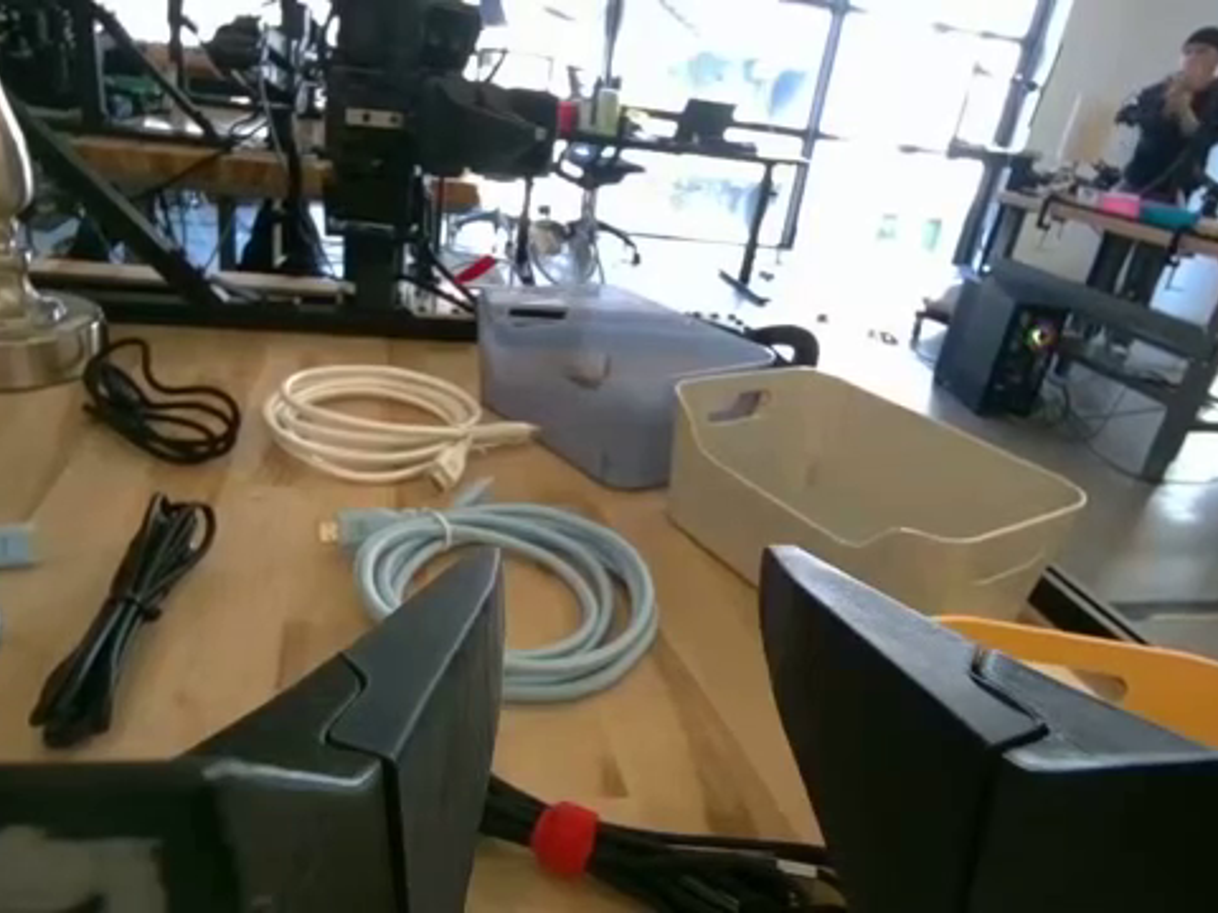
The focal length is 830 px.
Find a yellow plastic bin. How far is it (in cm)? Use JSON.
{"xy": [820, 470], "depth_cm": 55.1}
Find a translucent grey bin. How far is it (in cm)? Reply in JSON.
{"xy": [612, 371], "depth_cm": 57.4}
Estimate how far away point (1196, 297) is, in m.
3.158
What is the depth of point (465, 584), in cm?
9.3
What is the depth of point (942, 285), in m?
4.376
